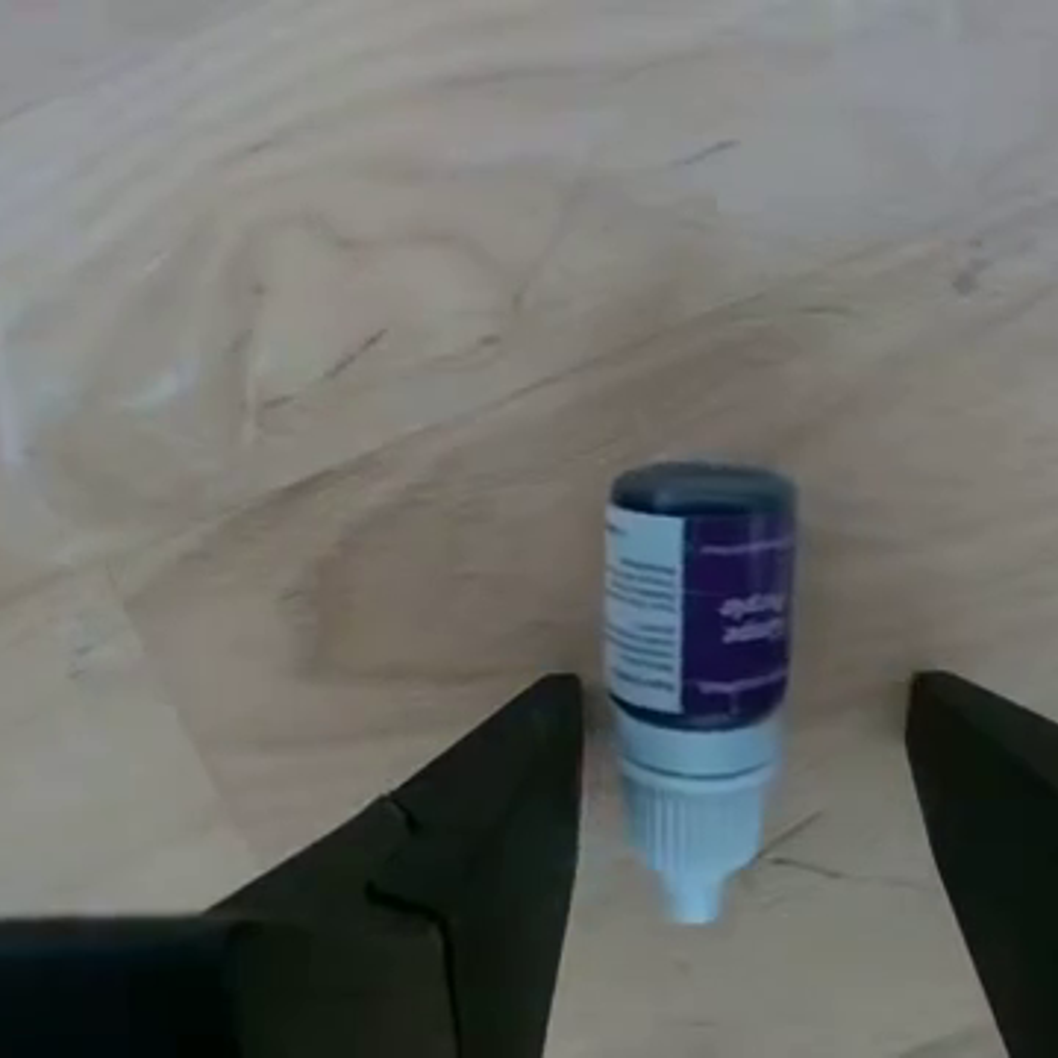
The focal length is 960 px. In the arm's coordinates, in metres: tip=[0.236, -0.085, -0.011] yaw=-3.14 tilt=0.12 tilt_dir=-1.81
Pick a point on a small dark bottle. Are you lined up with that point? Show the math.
Small dark bottle: at (695, 662)
Spot straight below the gripper: (742, 704)
Offset right in the picture ≈ -0.006 m
Offset up in the picture ≈ 0.009 m
Picture right, in the arm's axes = (cos(yaw), sin(yaw)) = (cos(-3.14), sin(-3.14)) = (-1.000, -0.002)
Picture up, in the arm's axes = (-sin(yaw), cos(yaw)) = (0.002, -1.000)
Move = offset right · picture right + offset up · picture up = -0.006 · (-1.000, -0.002) + 0.009 · (0.002, -1.000) = (0.006, -0.009) m
Target = tip + move = (0.236, -0.085) + (0.006, -0.009) = (0.242, -0.094) m
Length of the move = √(0.006² + (-0.009)²) = 0.011 m
Lined up (within 0.02 m)? 0.011 < 0.02, so yes
